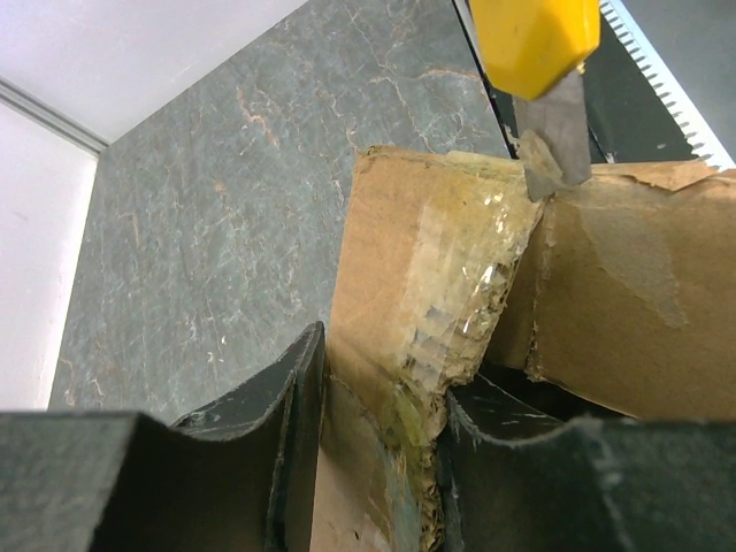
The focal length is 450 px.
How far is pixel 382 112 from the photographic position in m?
0.509

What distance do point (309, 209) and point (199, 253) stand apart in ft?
0.590

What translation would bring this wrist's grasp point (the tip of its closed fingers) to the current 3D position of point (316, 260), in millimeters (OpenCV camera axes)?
(-59, -37, 328)

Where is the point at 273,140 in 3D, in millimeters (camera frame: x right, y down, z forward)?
(-134, -181, 596)

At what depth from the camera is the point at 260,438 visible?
0.226 ft

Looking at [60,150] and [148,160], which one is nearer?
[148,160]

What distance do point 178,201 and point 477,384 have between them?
2.164 feet

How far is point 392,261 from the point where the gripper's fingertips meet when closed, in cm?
4.8

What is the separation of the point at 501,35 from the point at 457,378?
0.211 ft

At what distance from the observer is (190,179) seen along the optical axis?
2.185 feet

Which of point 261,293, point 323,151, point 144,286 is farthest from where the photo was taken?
point 144,286

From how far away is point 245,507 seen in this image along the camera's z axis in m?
0.062

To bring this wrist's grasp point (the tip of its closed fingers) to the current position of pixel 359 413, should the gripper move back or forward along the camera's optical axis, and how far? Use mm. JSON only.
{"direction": "back", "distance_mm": 36}

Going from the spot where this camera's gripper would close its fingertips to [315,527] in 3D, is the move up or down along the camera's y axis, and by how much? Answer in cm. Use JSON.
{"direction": "down", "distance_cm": 5.4}

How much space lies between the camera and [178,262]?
0.605m

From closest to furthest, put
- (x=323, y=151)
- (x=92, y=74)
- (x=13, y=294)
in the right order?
(x=323, y=151)
(x=13, y=294)
(x=92, y=74)

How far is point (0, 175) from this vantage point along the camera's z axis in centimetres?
73.4

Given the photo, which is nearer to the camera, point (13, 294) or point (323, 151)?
point (323, 151)

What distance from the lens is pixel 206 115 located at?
0.713 m

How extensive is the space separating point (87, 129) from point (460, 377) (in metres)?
1.017

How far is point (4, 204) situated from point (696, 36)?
93.3 centimetres

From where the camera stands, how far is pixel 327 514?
5.02 inches

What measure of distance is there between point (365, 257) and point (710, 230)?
0.235ft

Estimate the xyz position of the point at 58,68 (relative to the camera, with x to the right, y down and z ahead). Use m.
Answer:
(-0.540, -0.357, 0.761)

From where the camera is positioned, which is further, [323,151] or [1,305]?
[1,305]

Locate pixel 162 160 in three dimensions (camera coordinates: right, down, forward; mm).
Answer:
(-347, -192, 733)

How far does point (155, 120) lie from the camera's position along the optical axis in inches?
31.60
